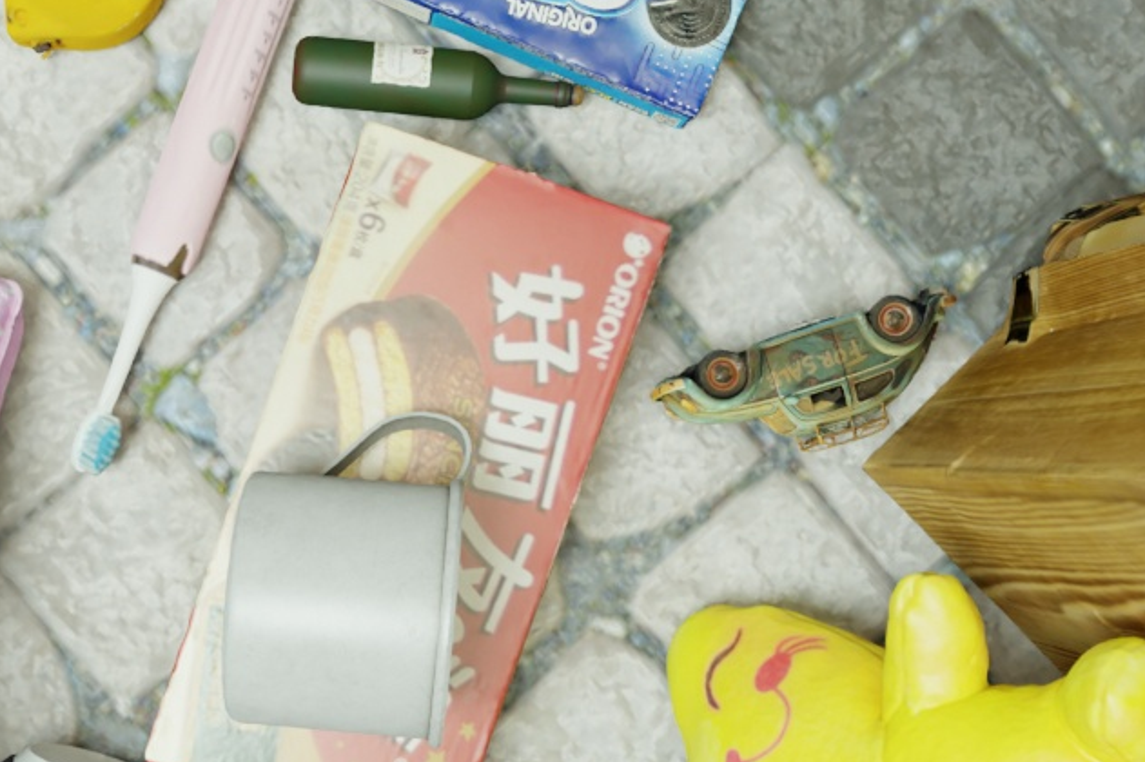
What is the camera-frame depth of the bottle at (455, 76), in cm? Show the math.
Edge pixels: (293, 69), (583, 95)
Physical size across the view ≈ 10.6 cm
Apparent size = sqrt((583 - 293)^2 + (95 - 69)^2) = 291 px
Focal length ≈ 1670 px
Distance = focal length * physical size / apparent size = 1670 * 10.6 / 291 = 60.8 cm
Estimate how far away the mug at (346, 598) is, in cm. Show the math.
Edge pixels: (403, 413), (401, 740)
Physical size across the view ≈ 10.4 cm
Apparent size = sqrt((403 - 401)^2 + (740 - 413)^2) = 327 px
Distance = focal length * physical size / apparent size = 1670 * 10.4 / 327 = 53.1 cm
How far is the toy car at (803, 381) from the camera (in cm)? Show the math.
Edge pixels: (651, 396), (953, 300)
Physical size across the view ≈ 11.4 cm
Apparent size = sqrt((953 - 651)^2 + (396 - 300)^2) = 317 px
Distance = focal length * physical size / apparent size = 1670 * 11.4 / 317 = 60.1 cm
